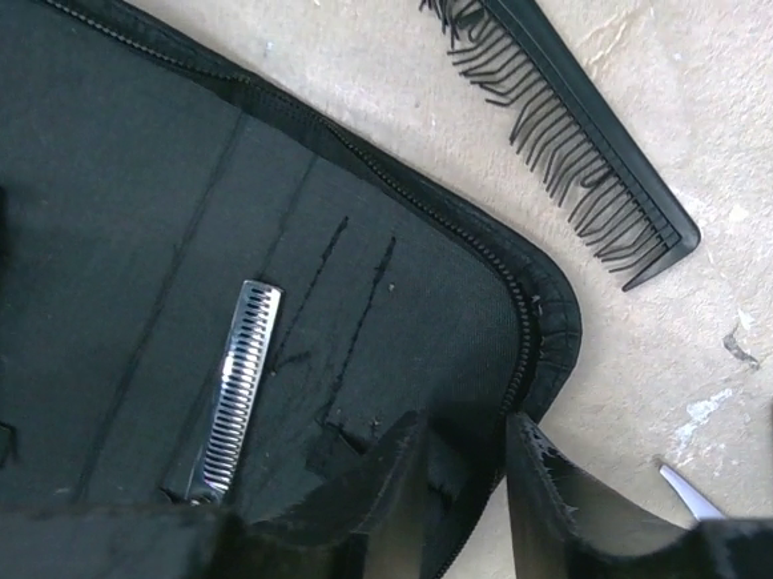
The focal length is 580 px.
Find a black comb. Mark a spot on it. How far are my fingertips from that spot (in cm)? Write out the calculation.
Where the fingertips would meet: pixel (466, 430), depth ≈ 14.8 cm
Black comb: pixel (574, 145), depth ≈ 14.6 cm
Ahead = object depth − fingertip depth = 14.6 − 14.8 = -0.2 cm
Right of the fingertips ≈ 2.7 cm
Down from the fingertips ≈ -7.2 cm
Straight-line distance = √(ahead² + right² + down²) = √((-0.2)² + 2.7² + (-7.2)²) = 7.7 cm
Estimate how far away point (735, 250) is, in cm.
14.9
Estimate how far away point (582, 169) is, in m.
0.147
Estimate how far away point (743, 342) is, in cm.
15.4
